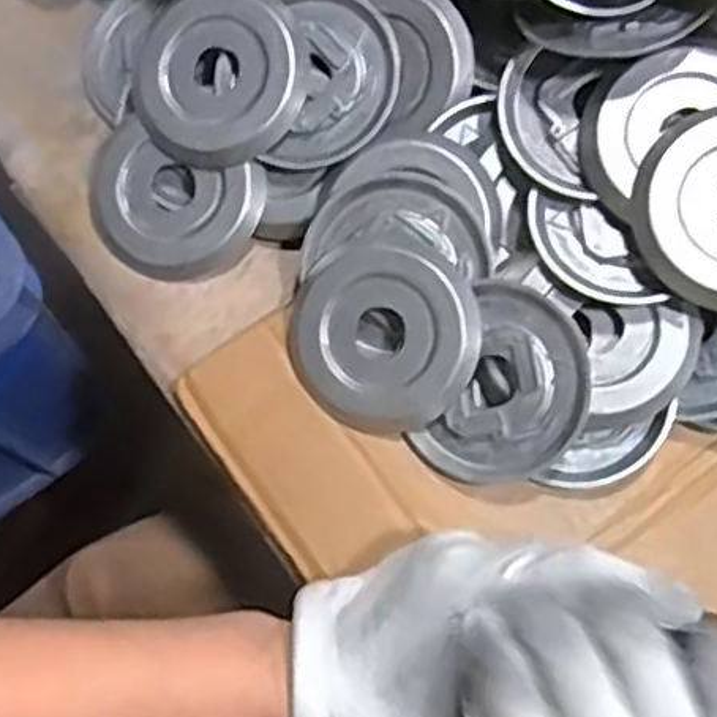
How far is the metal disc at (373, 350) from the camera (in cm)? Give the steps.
Edge pixels: (288, 339), (482, 339)
Physical span ≈ 8.5 cm
Apparent span = 482 − 288 = 194 px
Focal length ≈ 960 px
Distance from the camera = focal length × physical span ÷ apparent span = 960 × 8.5 ÷ 194 = 42.1 cm
